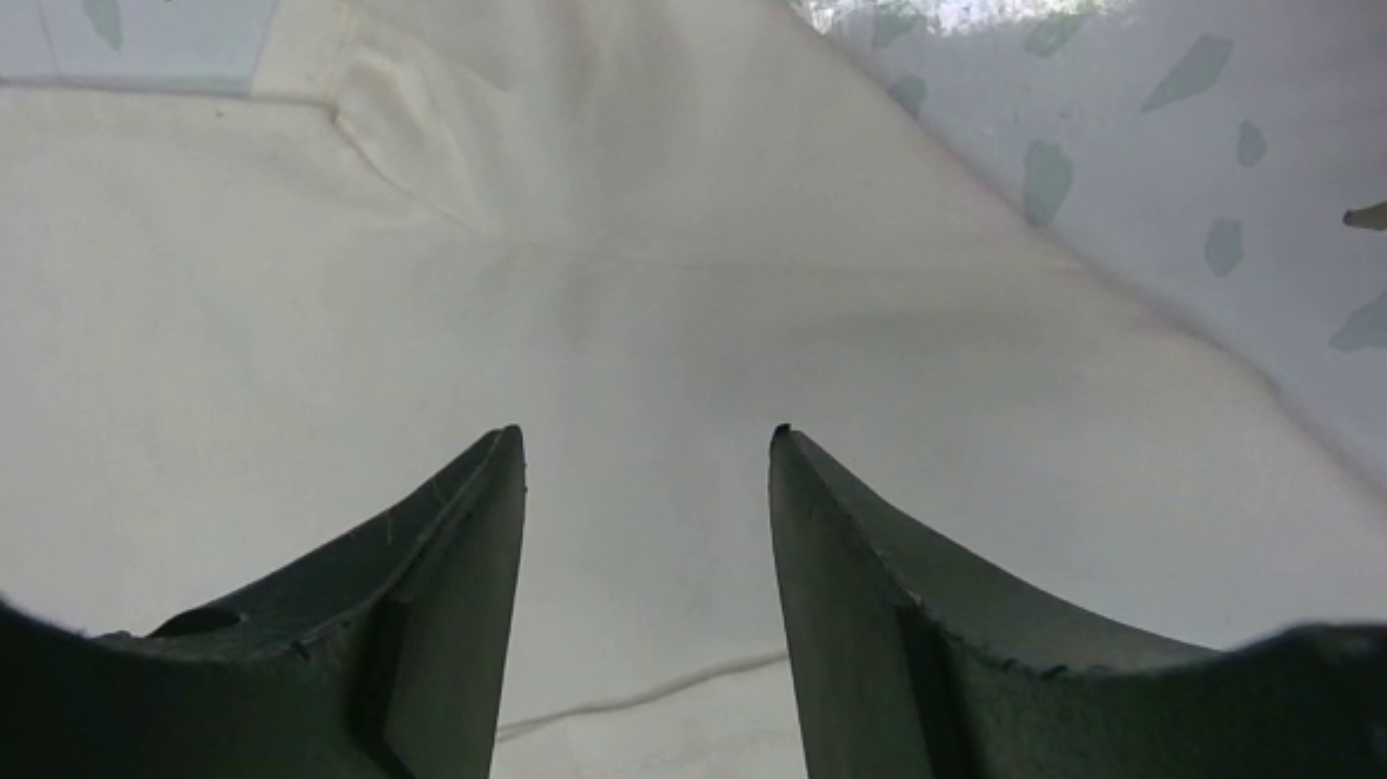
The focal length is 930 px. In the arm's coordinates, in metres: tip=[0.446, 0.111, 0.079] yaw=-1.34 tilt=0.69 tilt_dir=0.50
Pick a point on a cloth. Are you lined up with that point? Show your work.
Cloth: pixel (563, 187)
Spot straight below the gripper: (708, 360)
Error right in the image ≈ -0.033 m
Error up in the image ≈ 0.039 m
Image right, in the arm's axes = (cos(yaw), sin(yaw)) = (cos(-1.34), sin(-1.34)) = (0.229, -0.973)
Image up, in the arm's axes = (-sin(yaw), cos(yaw)) = (0.973, 0.229)
Move = error right × image right + error up × image up = -0.033 × (0.229, -0.973) + 0.039 × (0.973, 0.229) = (0.030, 0.041) m
New position = tip + move = (0.446, 0.111) + (0.030, 0.041) = (0.476, 0.152) m
Distance to move = √(0.030² + 0.041²) = 0.051 m
Lined up (within 0.02 m)? 0.051 ≥ 0.02, so no
